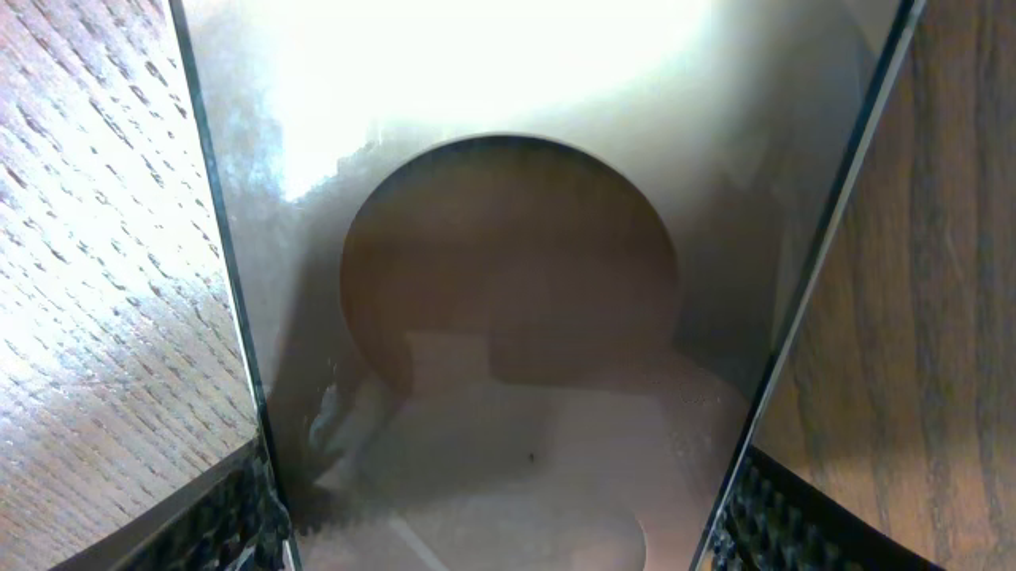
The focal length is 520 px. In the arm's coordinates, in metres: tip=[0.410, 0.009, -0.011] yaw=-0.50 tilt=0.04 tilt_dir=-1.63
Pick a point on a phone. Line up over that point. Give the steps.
Phone: pixel (508, 319)
Going straight down, the gripper lands at: (506, 467)
Gap right in the image ≈ 0.000 m
Gap up in the image ≈ 0.032 m
Image right, in the arm's axes = (cos(yaw), sin(yaw)) = (cos(-0.50), sin(-0.50)) = (0.878, -0.479)
Image up, in the arm's axes = (-sin(yaw), cos(yaw)) = (0.479, 0.878)
Move = gap right × image right + gap up × image up = 0.000 × (0.878, -0.479) + 0.032 × (0.479, 0.878) = (0.015, 0.028) m
Goal = tip + move = (0.410, 0.009) + (0.015, 0.028) = (0.425, 0.037) m
Length of the move = √(0.015² + 0.028²) = 0.032 m
Already lined up (within 0.02 m)? 0.032 ≥ 0.02, so no
